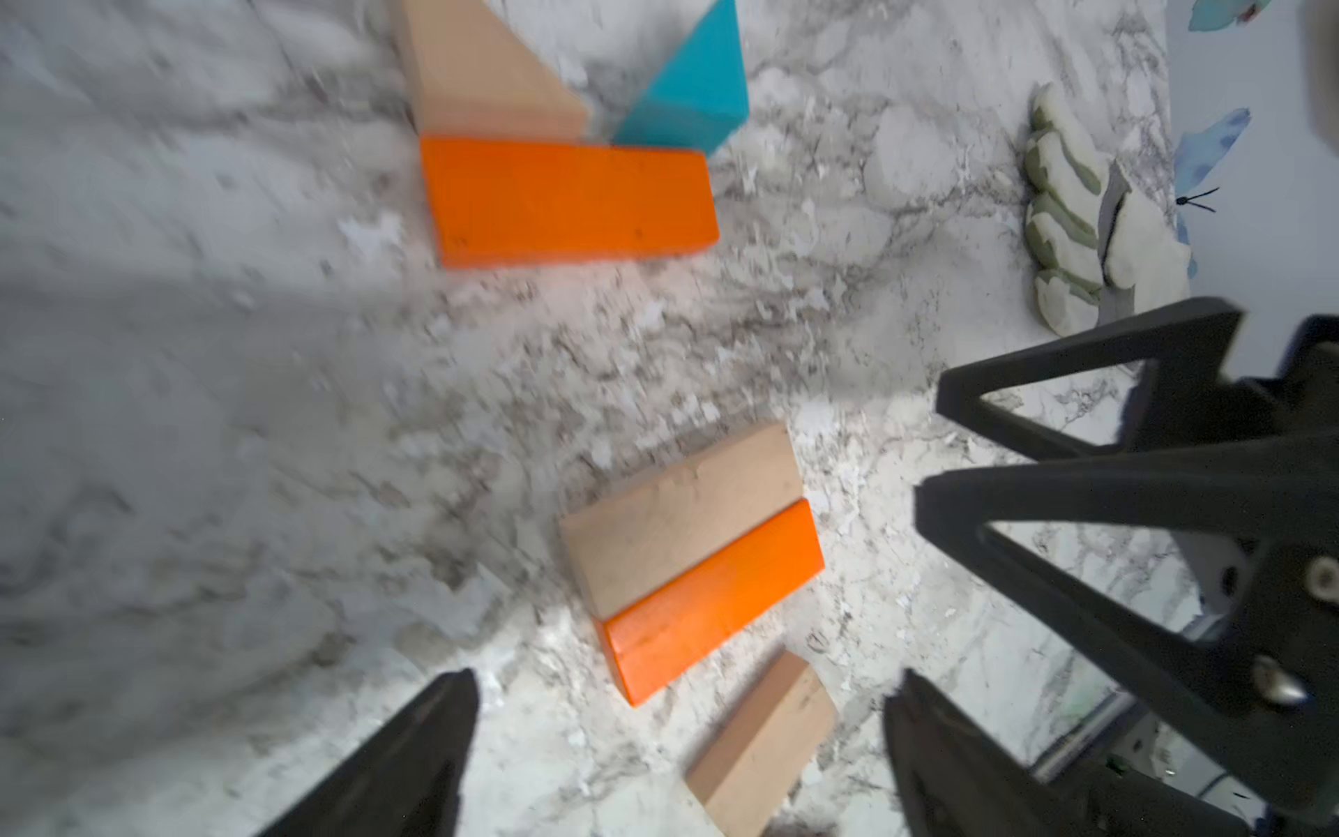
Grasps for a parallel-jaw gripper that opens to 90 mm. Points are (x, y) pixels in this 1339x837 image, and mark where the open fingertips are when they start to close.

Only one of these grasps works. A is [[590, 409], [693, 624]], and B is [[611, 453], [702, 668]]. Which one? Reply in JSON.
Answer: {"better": "B", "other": "finger_hits_object"}

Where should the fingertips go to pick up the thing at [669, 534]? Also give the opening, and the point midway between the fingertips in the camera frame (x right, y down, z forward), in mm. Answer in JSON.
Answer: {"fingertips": [[663, 429], [731, 649]], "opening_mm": 82, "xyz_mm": [9, 39, 168]}

